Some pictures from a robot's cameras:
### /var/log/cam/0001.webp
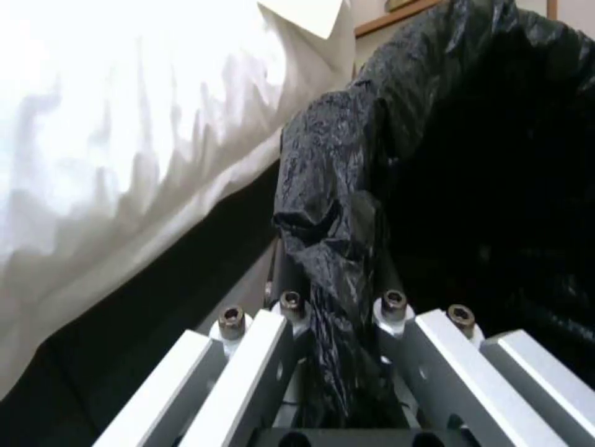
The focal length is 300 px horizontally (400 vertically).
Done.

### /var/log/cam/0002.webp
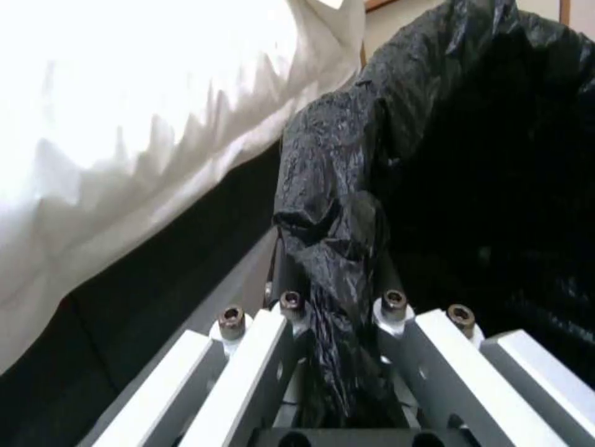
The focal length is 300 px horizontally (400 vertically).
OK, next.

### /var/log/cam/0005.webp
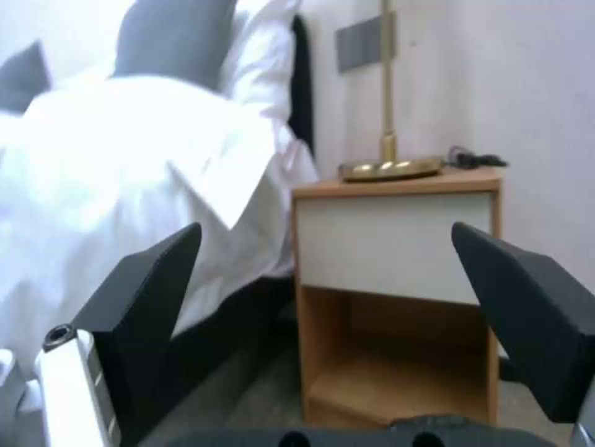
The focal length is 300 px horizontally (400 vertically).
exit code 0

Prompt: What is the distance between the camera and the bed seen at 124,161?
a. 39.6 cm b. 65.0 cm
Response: a

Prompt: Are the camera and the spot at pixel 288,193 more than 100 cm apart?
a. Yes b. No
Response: b

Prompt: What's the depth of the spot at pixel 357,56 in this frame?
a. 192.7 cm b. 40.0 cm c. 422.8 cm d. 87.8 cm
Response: d

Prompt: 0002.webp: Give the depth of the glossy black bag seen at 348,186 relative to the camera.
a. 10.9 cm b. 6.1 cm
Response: a

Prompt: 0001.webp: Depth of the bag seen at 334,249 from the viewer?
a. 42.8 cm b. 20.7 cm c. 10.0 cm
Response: c

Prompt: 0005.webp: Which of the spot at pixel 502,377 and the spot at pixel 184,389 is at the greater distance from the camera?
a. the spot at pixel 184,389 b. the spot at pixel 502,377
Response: b

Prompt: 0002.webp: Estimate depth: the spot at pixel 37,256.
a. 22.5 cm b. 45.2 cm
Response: a

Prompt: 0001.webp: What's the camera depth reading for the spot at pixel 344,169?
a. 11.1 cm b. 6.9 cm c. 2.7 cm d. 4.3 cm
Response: a

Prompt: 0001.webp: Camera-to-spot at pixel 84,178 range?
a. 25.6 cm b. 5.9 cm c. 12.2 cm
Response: a

